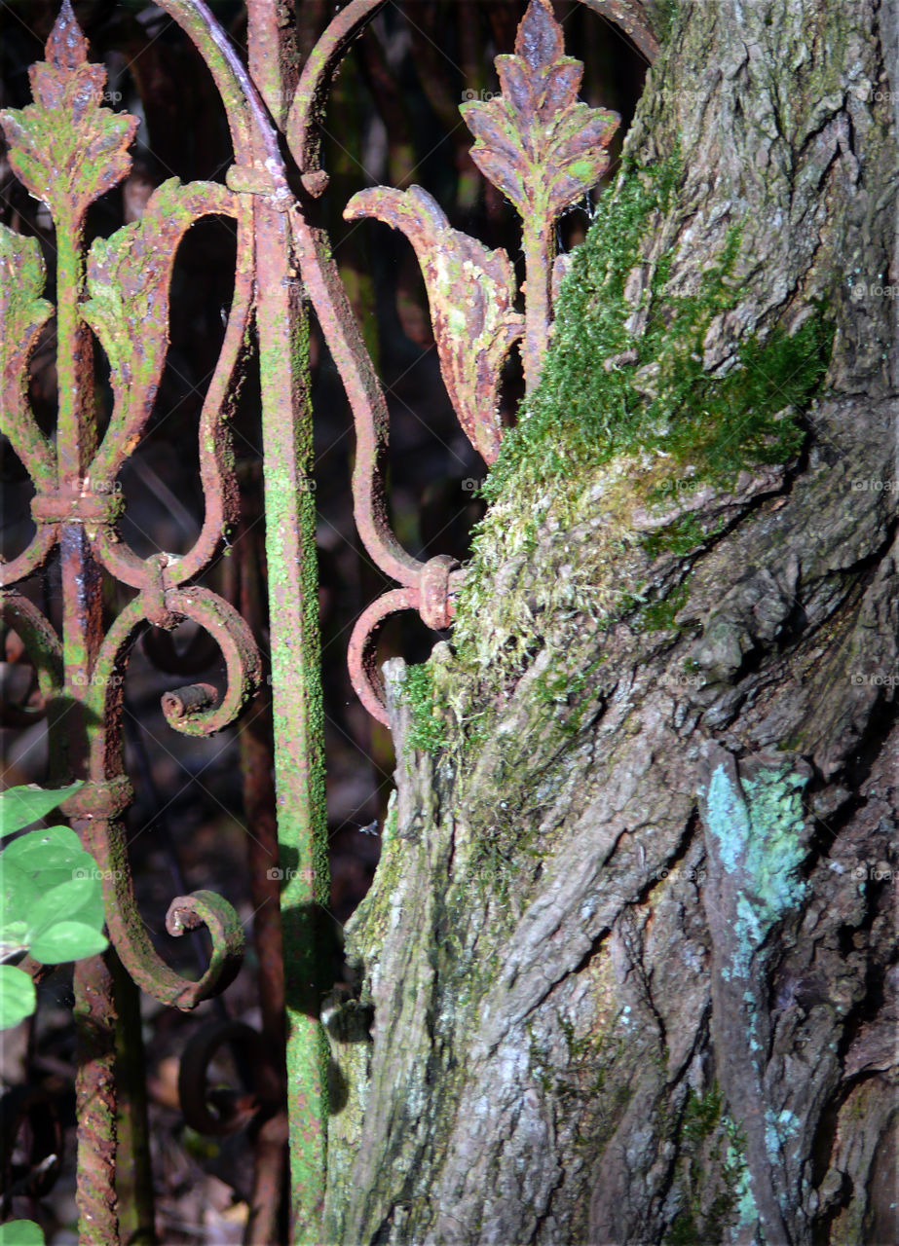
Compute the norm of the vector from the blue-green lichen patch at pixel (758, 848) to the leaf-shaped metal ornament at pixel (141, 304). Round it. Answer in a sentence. I get 37 cm.
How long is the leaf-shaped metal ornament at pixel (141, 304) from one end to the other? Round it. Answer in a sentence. My estimate is 14 cm.
